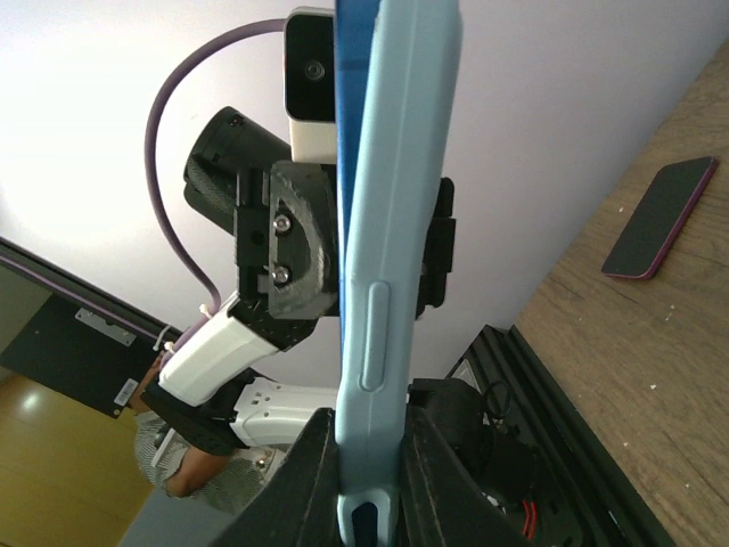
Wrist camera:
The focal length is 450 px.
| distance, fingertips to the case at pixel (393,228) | 5.1 cm |
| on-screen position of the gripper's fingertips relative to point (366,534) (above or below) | above |
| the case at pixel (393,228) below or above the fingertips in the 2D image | above |
